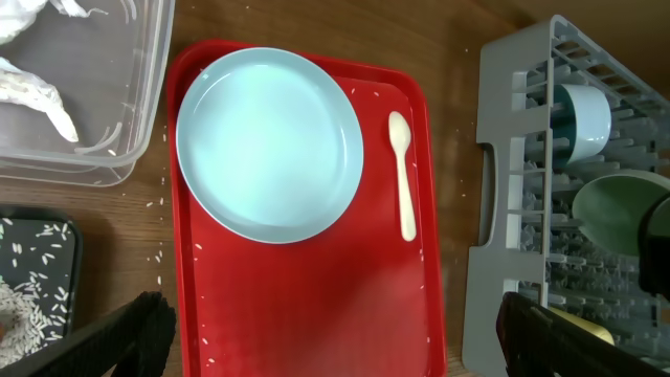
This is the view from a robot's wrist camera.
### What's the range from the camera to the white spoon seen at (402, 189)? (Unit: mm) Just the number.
412

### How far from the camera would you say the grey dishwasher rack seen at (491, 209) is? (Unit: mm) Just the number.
474

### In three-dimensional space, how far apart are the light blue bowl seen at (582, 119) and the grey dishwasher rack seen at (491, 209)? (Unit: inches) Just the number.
6.3

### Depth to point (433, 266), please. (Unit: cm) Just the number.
42.4

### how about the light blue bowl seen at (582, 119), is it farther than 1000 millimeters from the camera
Nope

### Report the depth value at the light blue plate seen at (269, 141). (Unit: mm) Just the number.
331

